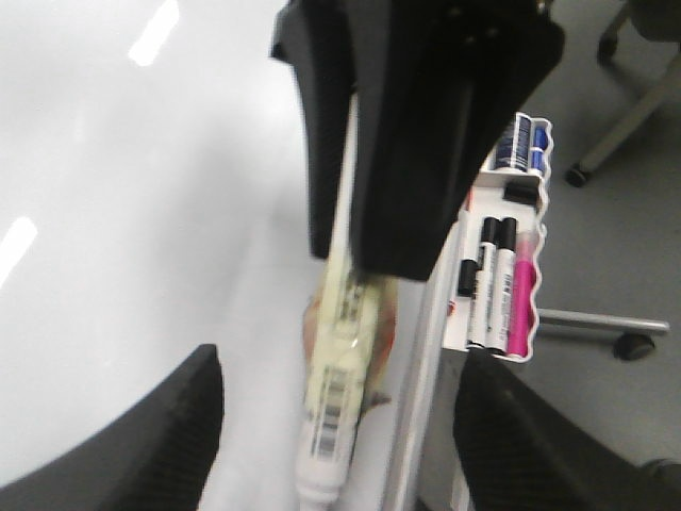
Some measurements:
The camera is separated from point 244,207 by two hundred fifty millimetres.
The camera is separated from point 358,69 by one hundred twenty-one millimetres.
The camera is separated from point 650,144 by one thousand three hundred six millimetres.
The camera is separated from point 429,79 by one hundred sixteen millimetres.
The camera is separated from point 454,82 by one hundred seventeen millimetres.
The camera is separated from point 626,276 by one thousand one hundred forty-seven millimetres.
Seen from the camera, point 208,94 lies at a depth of two hundred sixty-four millimetres.
